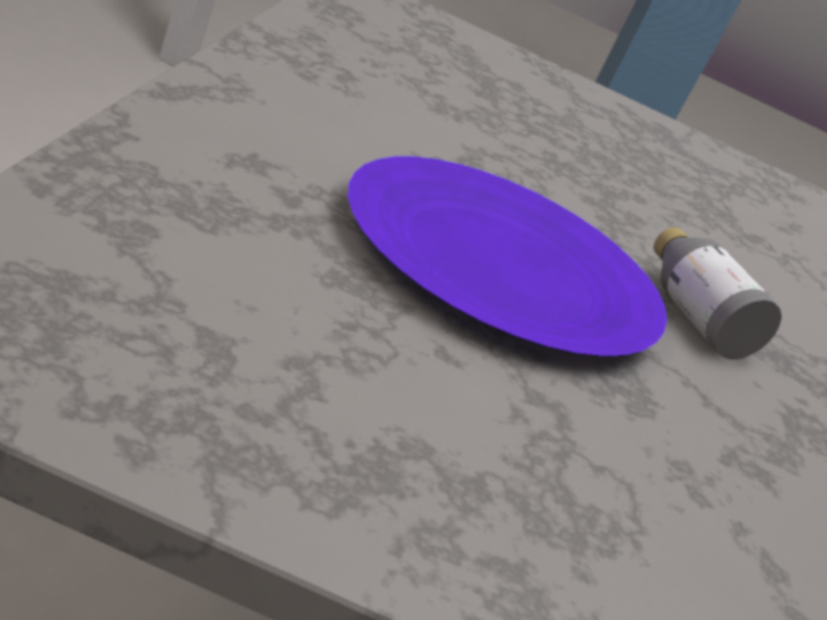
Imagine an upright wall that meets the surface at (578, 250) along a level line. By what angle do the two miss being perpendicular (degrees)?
16°.
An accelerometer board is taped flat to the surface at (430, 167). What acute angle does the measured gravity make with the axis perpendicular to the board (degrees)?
15°.
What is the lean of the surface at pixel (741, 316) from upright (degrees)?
0°.
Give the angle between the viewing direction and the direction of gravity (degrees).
62°.
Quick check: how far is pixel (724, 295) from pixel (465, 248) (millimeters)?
205 mm.
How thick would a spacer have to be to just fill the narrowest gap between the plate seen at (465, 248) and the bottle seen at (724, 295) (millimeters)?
20 mm.
